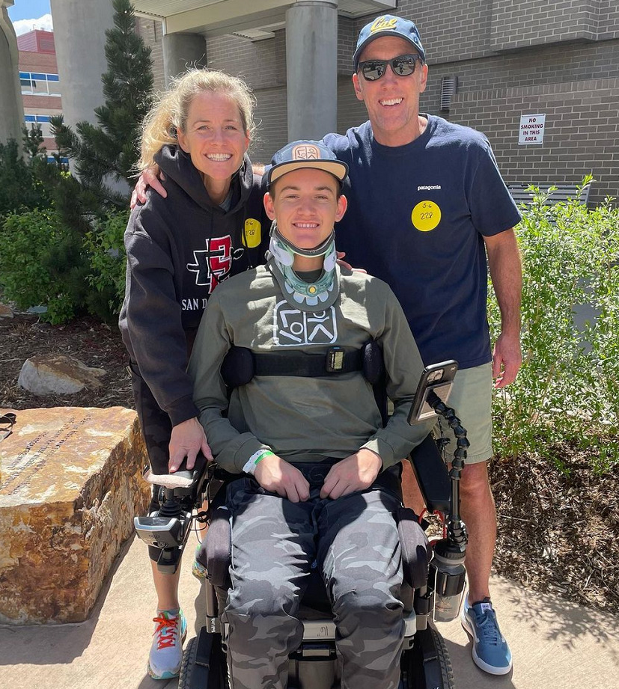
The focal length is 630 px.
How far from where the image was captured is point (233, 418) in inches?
84.7

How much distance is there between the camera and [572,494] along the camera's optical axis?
10.4 feet

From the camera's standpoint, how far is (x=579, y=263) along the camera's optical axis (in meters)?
3.01

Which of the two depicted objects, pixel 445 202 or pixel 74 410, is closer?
pixel 445 202

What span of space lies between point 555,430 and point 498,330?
57cm

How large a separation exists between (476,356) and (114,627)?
176 centimetres

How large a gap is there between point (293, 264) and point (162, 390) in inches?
23.3

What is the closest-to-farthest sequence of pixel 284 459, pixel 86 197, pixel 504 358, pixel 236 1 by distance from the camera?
pixel 284 459
pixel 504 358
pixel 86 197
pixel 236 1

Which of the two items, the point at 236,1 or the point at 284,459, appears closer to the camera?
the point at 284,459

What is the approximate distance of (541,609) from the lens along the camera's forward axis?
102 inches

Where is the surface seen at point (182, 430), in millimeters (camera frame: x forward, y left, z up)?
(2020, 404, -273)

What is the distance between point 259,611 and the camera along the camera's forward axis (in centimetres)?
157

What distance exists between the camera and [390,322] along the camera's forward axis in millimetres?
2107

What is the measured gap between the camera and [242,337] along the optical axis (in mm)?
2079

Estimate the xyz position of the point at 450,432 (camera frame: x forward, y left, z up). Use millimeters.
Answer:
(2203, -493, -305)

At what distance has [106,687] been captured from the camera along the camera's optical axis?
7.26 feet

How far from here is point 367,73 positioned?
226 cm

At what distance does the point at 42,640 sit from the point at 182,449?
3.66 feet

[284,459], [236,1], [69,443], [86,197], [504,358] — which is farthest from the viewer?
[236,1]

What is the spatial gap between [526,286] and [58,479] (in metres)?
2.27

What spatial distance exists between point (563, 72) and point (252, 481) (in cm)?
957

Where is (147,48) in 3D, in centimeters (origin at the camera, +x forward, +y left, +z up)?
(502, 129, 236)

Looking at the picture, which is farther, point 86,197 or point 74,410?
point 86,197
